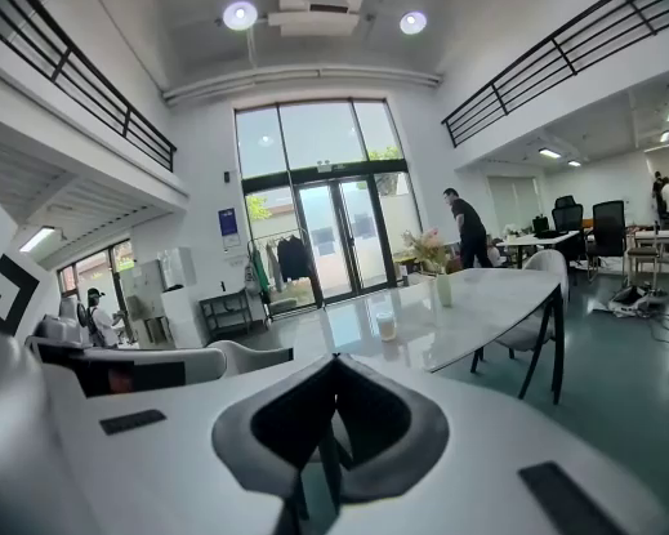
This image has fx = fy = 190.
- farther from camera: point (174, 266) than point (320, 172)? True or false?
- False
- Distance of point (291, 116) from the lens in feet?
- 11.2 feet
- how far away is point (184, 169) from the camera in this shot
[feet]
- 9.3 feet
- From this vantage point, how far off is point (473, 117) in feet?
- 9.6 feet
